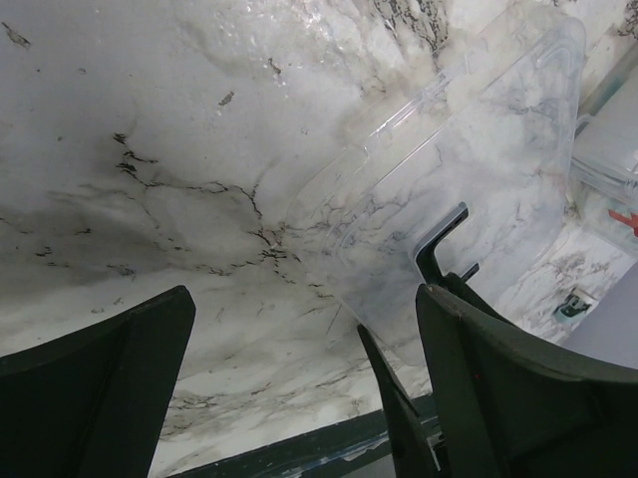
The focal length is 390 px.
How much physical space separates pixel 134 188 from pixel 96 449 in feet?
0.26

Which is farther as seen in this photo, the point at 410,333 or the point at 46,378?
the point at 410,333

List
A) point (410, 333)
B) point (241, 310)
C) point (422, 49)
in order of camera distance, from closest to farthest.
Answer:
point (422, 49) → point (241, 310) → point (410, 333)

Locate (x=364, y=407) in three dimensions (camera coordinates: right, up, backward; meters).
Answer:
(0.040, -0.158, -0.376)

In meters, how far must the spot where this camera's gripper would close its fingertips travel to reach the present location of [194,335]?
0.07

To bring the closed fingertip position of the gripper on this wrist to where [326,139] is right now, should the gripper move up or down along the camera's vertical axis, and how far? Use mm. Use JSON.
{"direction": "up", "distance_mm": 62}

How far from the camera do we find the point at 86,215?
12.7 cm

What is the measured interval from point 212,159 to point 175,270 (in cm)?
5.0

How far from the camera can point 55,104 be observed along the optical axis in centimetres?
10.5

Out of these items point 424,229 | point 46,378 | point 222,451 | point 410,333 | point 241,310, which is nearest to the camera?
point 46,378

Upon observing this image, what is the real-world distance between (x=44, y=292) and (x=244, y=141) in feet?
0.29

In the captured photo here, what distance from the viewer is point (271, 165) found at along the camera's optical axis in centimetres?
15.5

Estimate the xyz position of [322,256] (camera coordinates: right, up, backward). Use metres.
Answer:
(0.000, -0.006, -0.205)

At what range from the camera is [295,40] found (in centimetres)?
13.0

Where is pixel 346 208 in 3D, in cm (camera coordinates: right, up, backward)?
(1.2, 1.8, -19.3)

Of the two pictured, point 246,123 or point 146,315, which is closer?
point 146,315

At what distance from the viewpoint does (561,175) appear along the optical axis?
1.012 ft

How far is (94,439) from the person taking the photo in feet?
0.28

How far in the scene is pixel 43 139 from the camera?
0.355 ft

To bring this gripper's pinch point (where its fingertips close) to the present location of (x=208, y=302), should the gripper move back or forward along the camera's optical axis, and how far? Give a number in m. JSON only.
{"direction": "forward", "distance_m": 0.031}

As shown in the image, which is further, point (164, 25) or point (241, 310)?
point (241, 310)

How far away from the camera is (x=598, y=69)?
24.3 centimetres

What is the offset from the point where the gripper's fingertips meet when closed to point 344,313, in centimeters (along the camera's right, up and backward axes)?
(2.1, -2.6, -10.2)

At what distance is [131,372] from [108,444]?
1.7 centimetres

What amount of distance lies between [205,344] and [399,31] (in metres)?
0.17

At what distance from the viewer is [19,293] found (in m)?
0.13

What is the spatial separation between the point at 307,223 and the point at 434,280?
0.10 m
